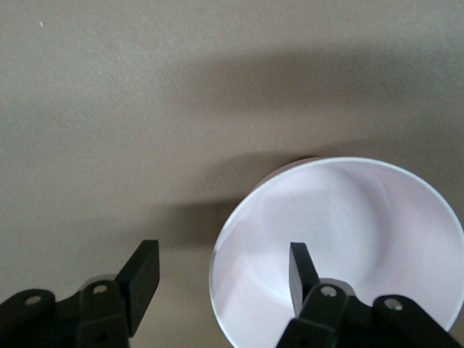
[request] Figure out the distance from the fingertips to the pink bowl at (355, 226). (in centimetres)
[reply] 7.9 cm
